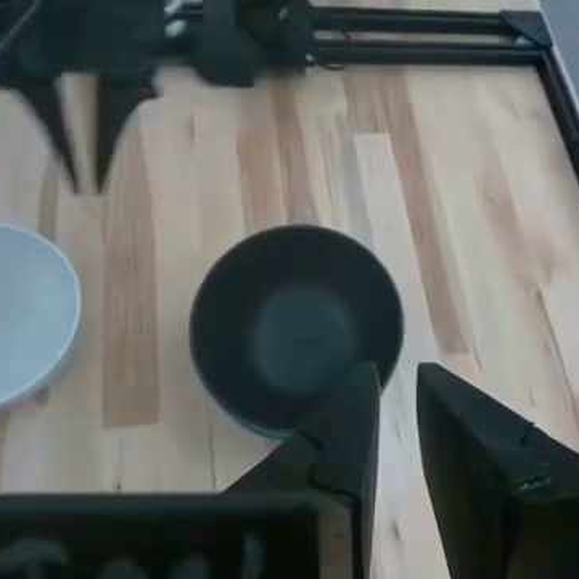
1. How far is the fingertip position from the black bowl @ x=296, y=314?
Approximately 0.320 metres
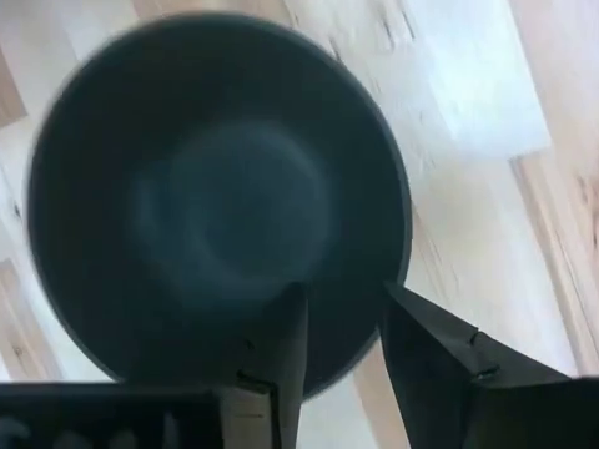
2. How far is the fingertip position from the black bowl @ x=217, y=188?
Approximately 0.116 metres
